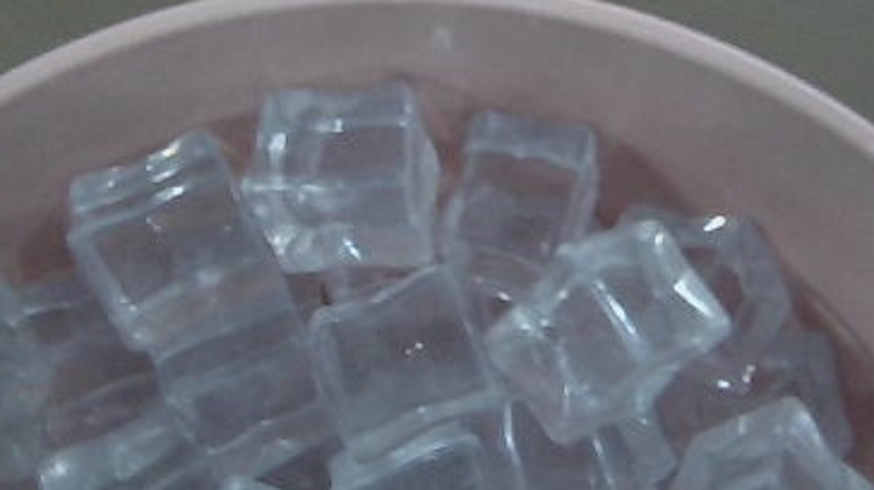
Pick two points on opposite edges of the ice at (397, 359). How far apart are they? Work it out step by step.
Physical span ≈ 2.3 cm
Opposite edges: (321, 389), (467, 333)
Span in the image = √((467 - 321)² + (389 - 333)²) = 156 px
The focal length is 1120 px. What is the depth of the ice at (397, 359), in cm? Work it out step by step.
Depth = focal length × physical span / span in the image = 1120 × 2.3 / 156 = 16.5 cm
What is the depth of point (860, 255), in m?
0.15
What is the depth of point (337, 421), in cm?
16.4
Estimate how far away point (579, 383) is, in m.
0.15
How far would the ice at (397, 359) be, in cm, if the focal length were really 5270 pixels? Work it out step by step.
Depth = focal length × physical span / span in the image = 5270 × 2.3 / 156 = 77.7 cm
